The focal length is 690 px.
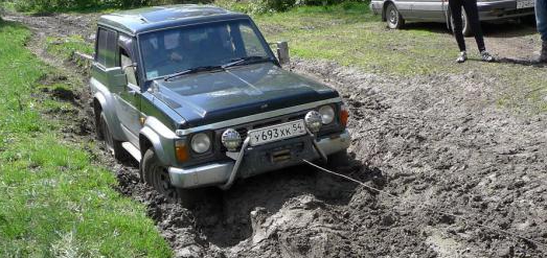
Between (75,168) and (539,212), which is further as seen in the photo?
(75,168)

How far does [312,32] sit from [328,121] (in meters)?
11.5

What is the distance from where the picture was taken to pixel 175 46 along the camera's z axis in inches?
294

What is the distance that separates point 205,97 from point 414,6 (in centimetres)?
1006

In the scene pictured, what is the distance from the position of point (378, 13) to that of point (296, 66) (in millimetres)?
4842

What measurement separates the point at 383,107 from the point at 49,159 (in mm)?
4527

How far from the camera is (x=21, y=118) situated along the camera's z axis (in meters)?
10.0

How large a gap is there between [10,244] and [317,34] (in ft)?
41.2

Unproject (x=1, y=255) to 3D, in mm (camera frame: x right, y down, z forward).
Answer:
(-2077, 967, 5325)

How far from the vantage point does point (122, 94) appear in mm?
7835

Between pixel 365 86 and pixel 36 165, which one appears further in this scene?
pixel 365 86

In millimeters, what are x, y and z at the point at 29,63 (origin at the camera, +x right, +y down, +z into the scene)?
(-5651, -1528, 16111)

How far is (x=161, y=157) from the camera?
647 centimetres

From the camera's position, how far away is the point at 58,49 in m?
19.3

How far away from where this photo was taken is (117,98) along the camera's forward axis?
8168 mm

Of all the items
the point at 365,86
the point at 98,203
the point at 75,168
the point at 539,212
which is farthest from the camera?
the point at 365,86

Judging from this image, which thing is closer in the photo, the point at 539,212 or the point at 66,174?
the point at 539,212

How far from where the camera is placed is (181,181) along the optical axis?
6.22 m

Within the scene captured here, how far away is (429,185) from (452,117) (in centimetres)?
216

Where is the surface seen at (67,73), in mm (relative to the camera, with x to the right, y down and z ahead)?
(-4629, -1246, 15605)

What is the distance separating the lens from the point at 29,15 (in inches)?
1579

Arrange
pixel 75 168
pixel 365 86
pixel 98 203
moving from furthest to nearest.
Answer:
pixel 365 86
pixel 75 168
pixel 98 203

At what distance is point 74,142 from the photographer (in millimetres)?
9189
